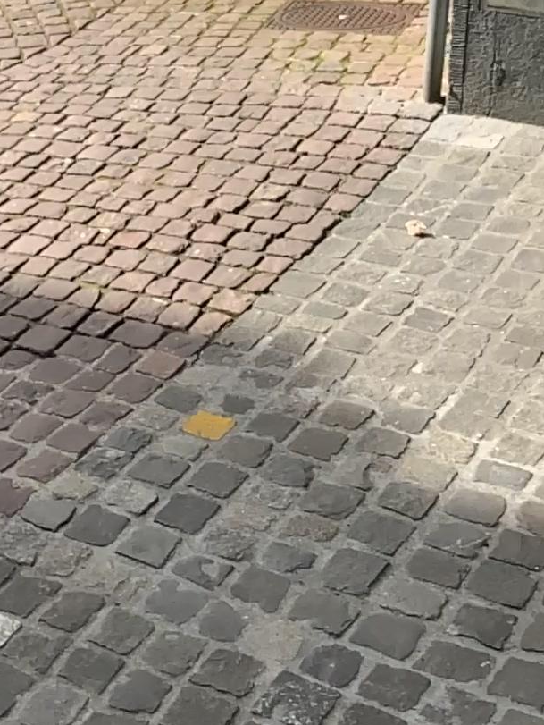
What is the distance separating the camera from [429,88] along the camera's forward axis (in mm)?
4437

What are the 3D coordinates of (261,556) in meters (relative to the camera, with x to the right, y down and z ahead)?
(-0.02, 0.34, 2.61)

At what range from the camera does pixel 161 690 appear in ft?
7.54

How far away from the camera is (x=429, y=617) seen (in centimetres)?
245

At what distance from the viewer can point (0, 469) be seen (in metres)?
2.88

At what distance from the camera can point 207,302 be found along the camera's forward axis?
3.49m

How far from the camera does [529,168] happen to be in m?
4.10

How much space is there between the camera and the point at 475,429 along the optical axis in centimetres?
296

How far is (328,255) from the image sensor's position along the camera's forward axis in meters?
3.68

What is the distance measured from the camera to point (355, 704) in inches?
89.5
